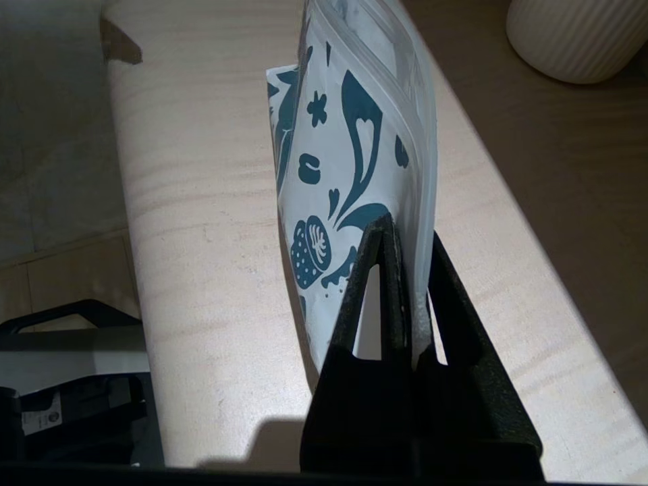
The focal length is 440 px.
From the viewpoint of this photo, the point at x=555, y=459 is 182 millimetres away.
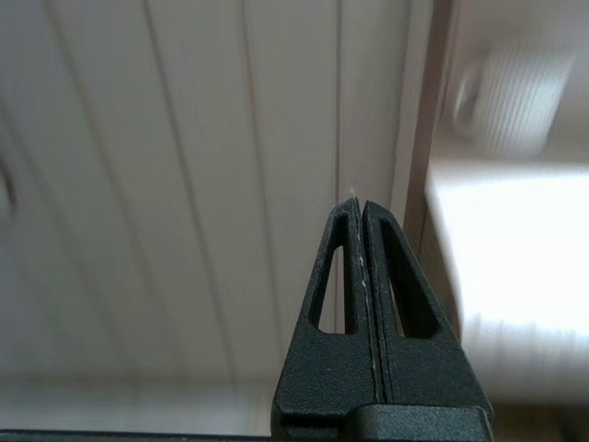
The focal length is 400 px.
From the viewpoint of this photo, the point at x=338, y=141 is 534 millimetres away.
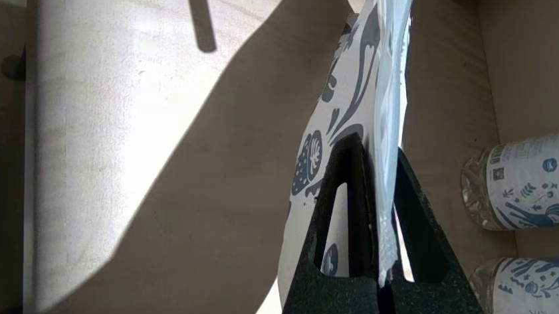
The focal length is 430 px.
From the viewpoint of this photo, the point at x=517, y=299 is 271 millimetres away.
